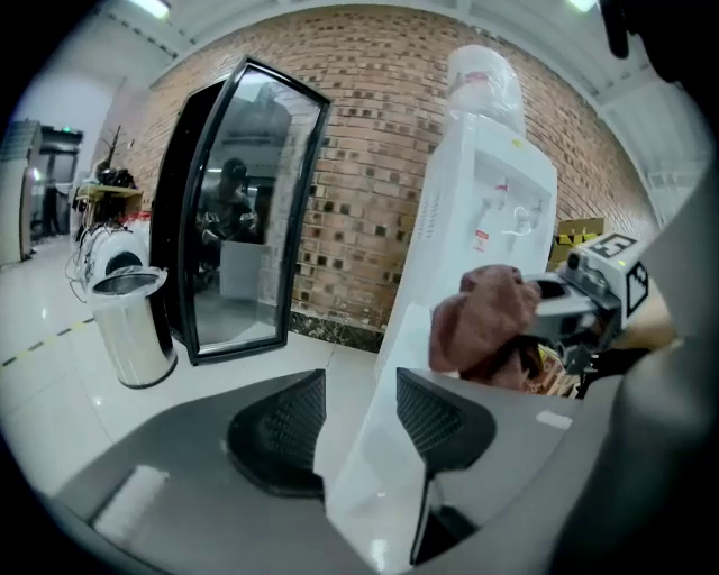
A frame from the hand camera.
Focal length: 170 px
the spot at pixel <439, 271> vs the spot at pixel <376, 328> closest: The spot at pixel <439, 271>.
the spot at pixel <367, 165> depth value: 24.9 inches.
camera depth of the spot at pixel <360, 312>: 30.5 inches.
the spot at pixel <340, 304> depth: 30.6 inches.
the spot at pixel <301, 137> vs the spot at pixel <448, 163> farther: The spot at pixel <301, 137>.
